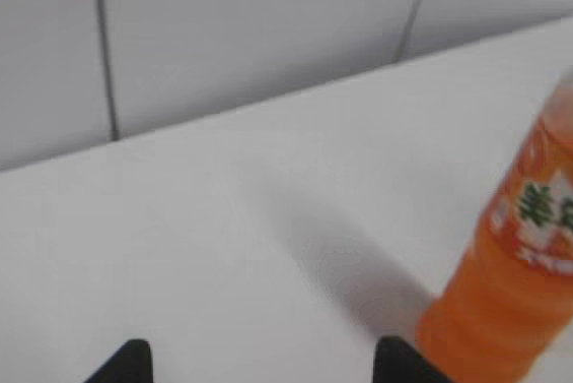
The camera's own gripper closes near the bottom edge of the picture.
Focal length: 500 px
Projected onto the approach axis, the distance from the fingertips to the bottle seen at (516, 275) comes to 102 millimetres.
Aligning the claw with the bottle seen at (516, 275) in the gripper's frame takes 114 millimetres to the right and 24 millimetres down.
